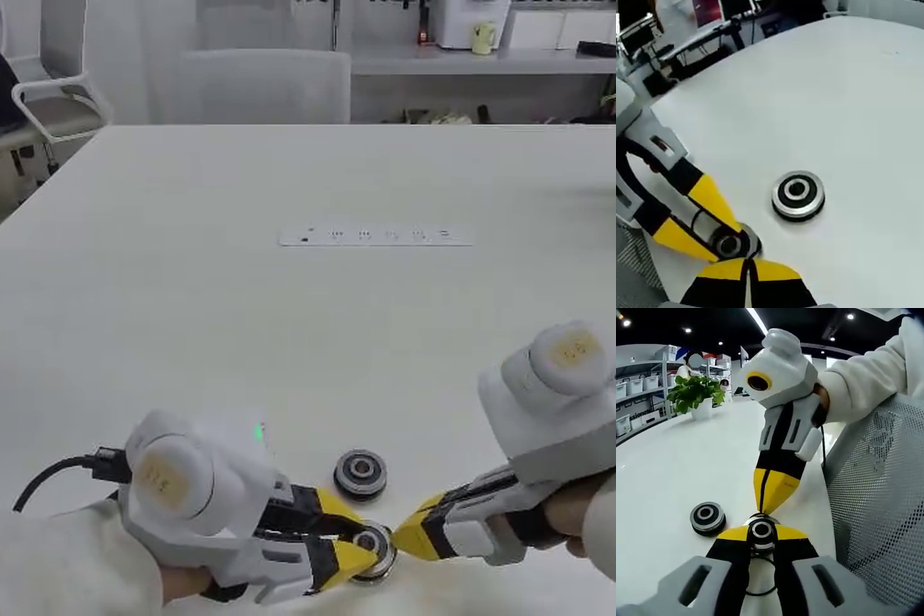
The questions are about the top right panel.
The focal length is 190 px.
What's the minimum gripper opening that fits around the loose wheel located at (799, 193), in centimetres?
~4.2 cm.
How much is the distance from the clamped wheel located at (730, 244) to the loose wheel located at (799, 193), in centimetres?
~6.5 cm.
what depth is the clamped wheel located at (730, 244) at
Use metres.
~0.135 m.
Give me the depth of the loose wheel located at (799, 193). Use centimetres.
~14.5 cm.
